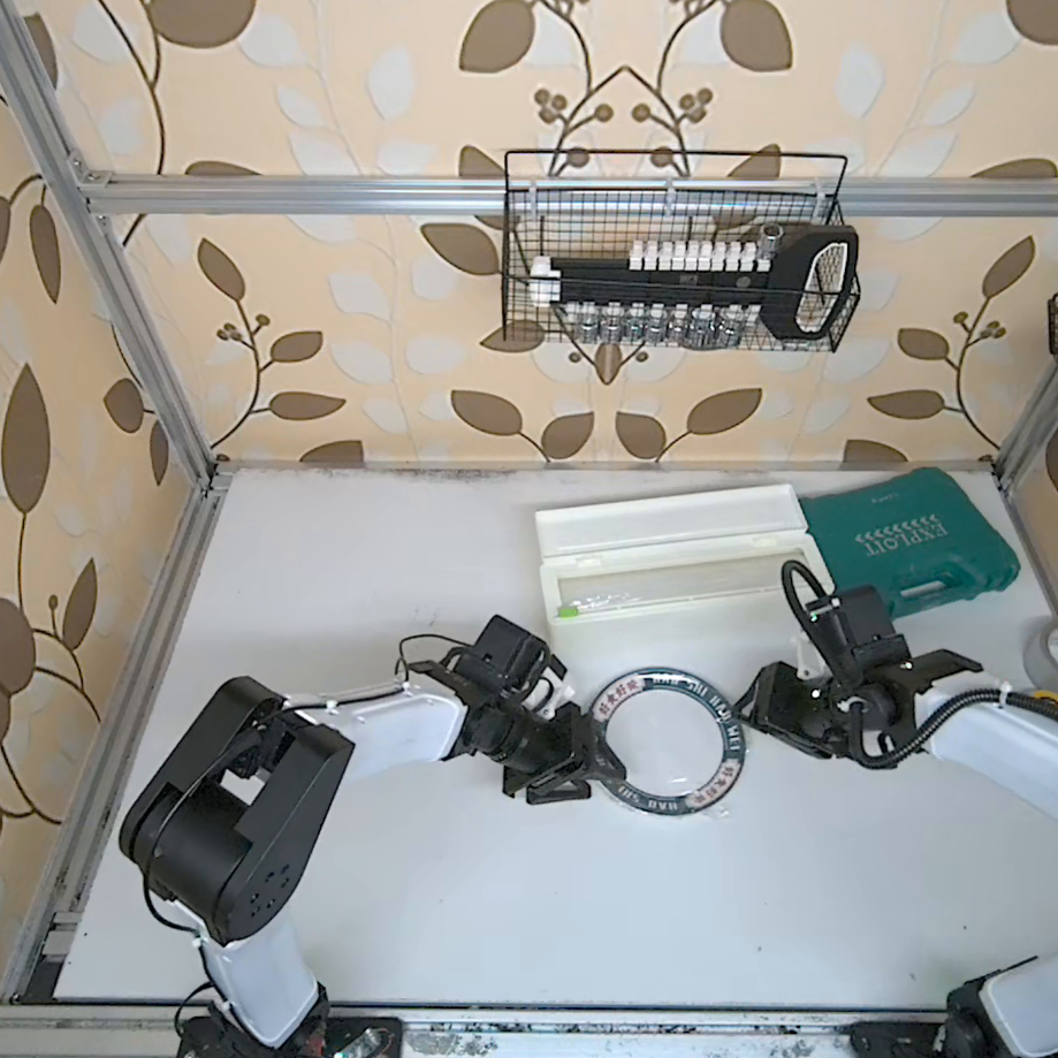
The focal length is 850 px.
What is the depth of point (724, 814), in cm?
90.3
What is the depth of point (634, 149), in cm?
90.6
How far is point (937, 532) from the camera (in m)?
1.088
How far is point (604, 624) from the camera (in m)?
0.990
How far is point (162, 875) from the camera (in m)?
0.489
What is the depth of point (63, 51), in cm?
84.9
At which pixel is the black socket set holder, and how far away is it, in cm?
(801, 281), 85.5 cm
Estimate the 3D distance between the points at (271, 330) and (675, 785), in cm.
75.3
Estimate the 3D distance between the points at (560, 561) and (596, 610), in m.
0.083
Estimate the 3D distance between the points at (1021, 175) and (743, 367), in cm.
37.1
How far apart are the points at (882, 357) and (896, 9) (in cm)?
42.4
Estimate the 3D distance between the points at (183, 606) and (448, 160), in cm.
64.6
